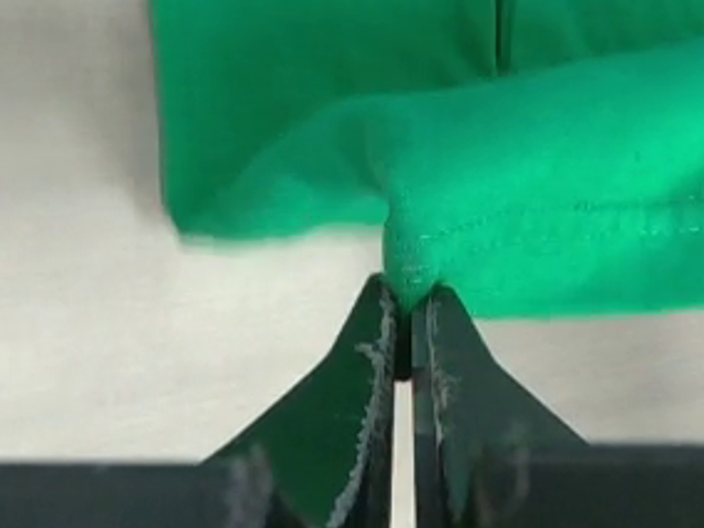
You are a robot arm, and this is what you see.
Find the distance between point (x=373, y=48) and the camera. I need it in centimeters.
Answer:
28.9 cm or so.
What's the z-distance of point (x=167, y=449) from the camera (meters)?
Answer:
Somewhere near 0.297 m.
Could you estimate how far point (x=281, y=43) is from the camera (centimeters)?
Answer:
Point (x=281, y=43) sits about 27.8 cm away.
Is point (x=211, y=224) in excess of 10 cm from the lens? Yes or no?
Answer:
yes
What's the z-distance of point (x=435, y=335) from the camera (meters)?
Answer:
Approximately 0.116 m.
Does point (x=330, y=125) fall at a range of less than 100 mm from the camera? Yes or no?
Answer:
no
